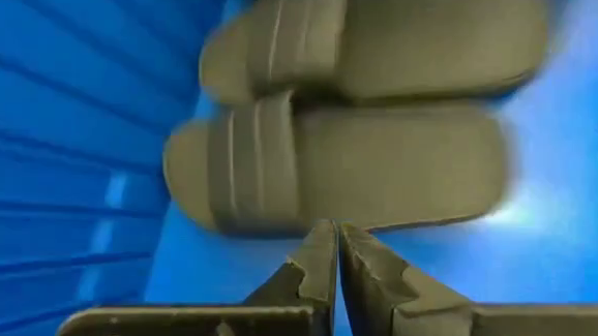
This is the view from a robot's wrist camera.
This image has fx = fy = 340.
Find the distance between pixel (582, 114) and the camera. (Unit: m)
0.201
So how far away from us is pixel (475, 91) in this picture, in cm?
20.7
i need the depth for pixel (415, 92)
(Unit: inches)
8.4
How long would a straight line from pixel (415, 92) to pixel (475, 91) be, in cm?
3.6
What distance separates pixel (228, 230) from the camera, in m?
0.224
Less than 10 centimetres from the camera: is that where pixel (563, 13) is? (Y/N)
N
